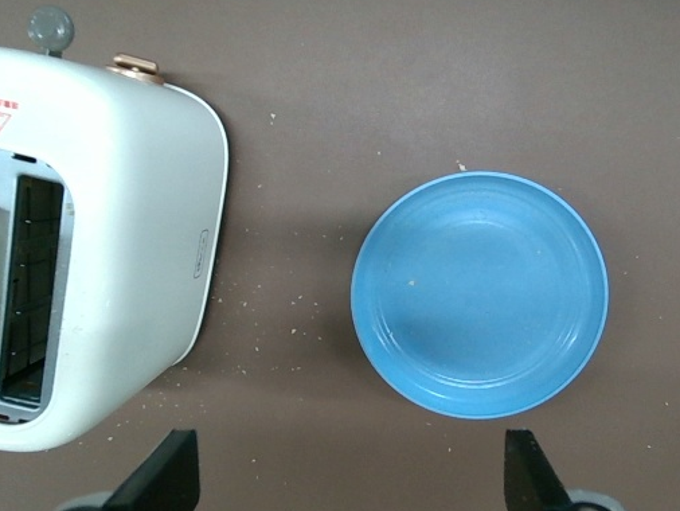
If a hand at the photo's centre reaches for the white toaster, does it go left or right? Left.
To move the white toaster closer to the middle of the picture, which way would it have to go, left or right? Right.
